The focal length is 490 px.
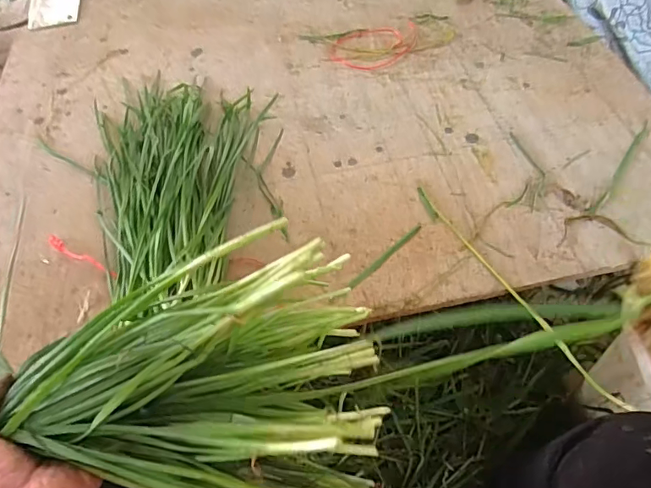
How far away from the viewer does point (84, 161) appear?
643 mm

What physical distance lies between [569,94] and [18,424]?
2.283ft

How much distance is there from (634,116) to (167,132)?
0.596 metres

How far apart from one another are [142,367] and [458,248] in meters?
0.361

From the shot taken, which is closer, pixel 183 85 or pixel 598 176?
pixel 598 176

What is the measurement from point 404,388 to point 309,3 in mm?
650

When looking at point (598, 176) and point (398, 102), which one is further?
point (398, 102)

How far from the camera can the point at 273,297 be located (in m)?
0.334

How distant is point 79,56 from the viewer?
2.594 ft

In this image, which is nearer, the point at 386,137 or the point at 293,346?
the point at 293,346

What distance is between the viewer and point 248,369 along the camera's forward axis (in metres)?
0.327

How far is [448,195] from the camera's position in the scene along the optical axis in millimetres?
572

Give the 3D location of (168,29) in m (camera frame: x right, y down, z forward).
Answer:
(-0.263, -0.361, 0.819)

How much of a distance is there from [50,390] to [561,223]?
0.504 metres

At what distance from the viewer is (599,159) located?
58.5cm

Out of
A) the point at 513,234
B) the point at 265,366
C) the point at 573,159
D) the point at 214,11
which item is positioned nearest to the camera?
the point at 265,366

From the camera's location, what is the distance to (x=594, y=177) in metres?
0.569

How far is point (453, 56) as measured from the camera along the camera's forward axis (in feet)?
2.362

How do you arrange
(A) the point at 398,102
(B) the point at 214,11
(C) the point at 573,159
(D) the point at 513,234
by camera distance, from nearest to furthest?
(D) the point at 513,234, (C) the point at 573,159, (A) the point at 398,102, (B) the point at 214,11

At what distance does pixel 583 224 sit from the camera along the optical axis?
0.536 m

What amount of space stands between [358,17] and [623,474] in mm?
727

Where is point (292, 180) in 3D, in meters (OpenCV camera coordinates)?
(-0.041, -0.080, 0.609)

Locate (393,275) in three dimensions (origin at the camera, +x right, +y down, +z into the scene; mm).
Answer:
(72, 34, 519)
